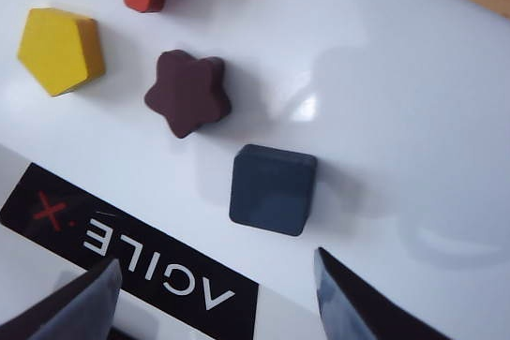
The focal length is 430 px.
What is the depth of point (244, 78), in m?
0.163
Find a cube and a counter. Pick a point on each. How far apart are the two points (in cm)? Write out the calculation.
Cube: pixel (273, 189), depth ≈ 16.2 cm
Counter: pixel (423, 134), depth ≈ 15.1 cm
Offset in the image plane ≈ 5.6 cm
Depth offset = 16.2 − 15.1 = 1.1 cm
Total distance = √(offset in the image plane² + depth offset²) = √(5.6² + 1.1²) = 5.7 cm
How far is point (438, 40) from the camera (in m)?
0.137
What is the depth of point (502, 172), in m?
0.149
